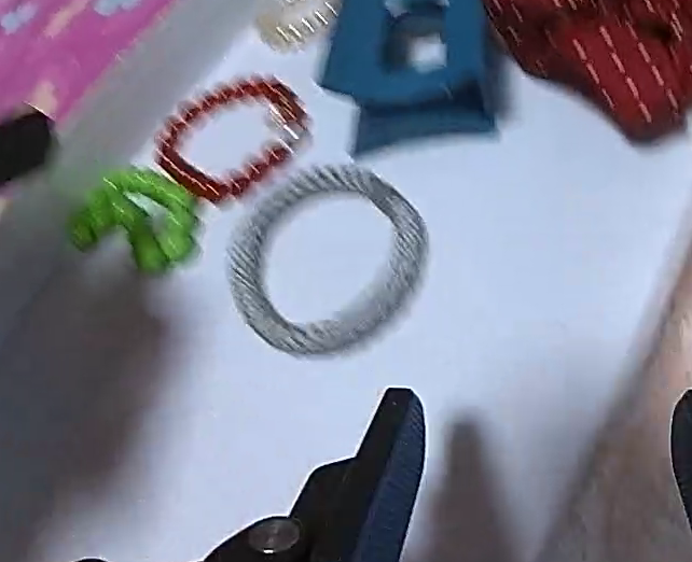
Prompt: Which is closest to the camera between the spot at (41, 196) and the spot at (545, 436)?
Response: The spot at (545, 436).

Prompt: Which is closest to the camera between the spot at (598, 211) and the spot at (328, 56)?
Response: The spot at (598, 211).

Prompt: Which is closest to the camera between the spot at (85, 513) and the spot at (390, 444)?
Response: The spot at (390, 444).

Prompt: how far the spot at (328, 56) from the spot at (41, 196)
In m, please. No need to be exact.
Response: 0.12 metres.

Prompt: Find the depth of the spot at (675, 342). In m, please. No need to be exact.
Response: 0.14 metres.

